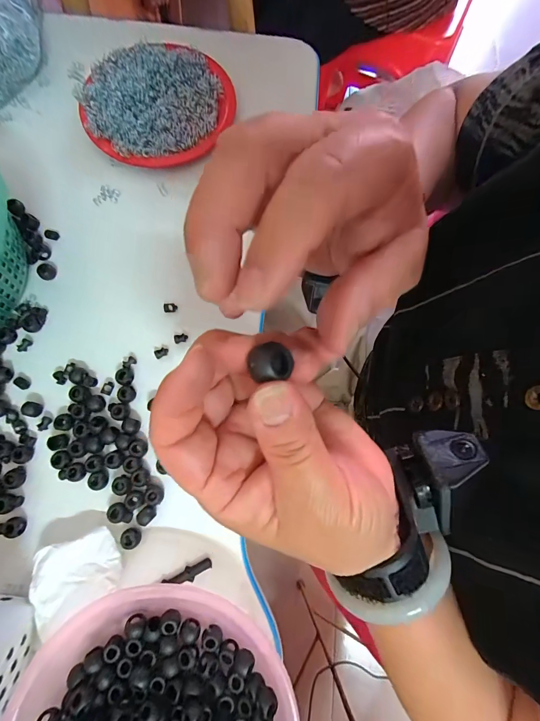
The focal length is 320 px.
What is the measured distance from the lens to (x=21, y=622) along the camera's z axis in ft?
0.745

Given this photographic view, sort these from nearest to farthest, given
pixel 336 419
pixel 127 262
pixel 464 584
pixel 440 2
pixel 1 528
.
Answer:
pixel 336 419
pixel 464 584
pixel 1 528
pixel 127 262
pixel 440 2

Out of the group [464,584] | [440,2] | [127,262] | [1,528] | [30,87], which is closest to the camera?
[464,584]

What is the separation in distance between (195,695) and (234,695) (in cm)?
2.8

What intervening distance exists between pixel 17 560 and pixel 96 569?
70 mm

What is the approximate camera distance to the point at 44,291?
1.014 feet

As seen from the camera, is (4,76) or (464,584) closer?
(464,584)

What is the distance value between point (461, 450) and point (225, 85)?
0.437m

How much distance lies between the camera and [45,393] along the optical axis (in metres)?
0.287

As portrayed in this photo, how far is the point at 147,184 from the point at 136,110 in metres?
0.083

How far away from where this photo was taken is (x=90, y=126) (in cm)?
33.4

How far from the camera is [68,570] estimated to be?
242 mm

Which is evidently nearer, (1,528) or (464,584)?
(464,584)

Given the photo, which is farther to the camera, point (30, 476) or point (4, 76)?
point (4, 76)

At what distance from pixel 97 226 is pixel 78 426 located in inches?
7.91

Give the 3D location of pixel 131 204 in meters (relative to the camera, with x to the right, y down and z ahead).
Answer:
(-0.145, -0.163, 0.335)

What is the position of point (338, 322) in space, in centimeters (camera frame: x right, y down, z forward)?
(2.5, -1.4, 11.8)

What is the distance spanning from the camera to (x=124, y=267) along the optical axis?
0.322m

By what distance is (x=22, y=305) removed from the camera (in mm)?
303

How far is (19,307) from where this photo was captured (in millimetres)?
302

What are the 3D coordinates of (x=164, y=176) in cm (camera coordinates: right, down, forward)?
(-11.2, -19.6, 33.9)

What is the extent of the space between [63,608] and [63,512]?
6.7cm

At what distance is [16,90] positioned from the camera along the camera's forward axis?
1.142ft
